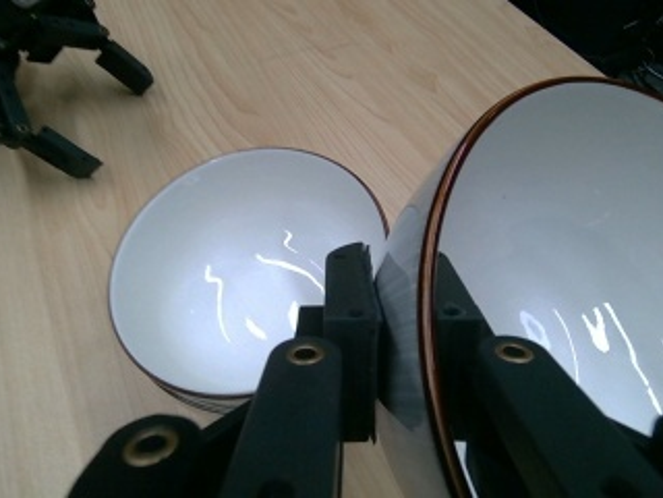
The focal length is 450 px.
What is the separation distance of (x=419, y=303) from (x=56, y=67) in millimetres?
428

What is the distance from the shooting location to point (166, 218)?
19.8 centimetres

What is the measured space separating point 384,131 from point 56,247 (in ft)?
0.824

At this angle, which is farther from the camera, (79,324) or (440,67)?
(440,67)

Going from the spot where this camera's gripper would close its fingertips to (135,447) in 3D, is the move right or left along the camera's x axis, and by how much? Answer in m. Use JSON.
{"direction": "left", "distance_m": 0.038}

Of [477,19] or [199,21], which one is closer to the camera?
[199,21]

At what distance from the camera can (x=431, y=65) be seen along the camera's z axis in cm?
43.1

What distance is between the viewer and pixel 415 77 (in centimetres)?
41.7

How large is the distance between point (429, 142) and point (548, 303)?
24.4cm

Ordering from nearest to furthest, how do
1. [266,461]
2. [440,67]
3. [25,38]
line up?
[266,461] < [25,38] < [440,67]

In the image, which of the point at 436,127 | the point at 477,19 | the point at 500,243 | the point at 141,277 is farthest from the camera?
the point at 477,19

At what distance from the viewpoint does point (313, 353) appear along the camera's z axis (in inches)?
2.78

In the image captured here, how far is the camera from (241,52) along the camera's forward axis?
417mm

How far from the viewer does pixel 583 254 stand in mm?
141

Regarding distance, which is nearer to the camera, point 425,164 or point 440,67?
point 425,164

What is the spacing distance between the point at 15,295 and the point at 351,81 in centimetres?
30.3

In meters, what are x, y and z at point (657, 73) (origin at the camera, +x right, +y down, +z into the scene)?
(1.292, -0.693, 1.724)

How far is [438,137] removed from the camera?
0.372 m

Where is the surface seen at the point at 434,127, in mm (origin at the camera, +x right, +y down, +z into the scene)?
(87, -103, 379)

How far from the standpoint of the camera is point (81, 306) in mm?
266

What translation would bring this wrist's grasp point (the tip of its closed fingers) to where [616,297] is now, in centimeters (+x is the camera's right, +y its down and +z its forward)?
(8.0, 0.7, 3.0)

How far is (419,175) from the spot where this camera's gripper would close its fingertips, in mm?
247

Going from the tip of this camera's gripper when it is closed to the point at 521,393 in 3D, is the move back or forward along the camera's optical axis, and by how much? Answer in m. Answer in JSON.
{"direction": "back", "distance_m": 0.054}

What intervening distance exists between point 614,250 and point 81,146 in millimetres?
347

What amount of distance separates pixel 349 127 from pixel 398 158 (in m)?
0.051

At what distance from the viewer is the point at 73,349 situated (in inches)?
9.89

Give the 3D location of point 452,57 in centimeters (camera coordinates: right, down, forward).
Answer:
(12.1, -19.0, 44.2)
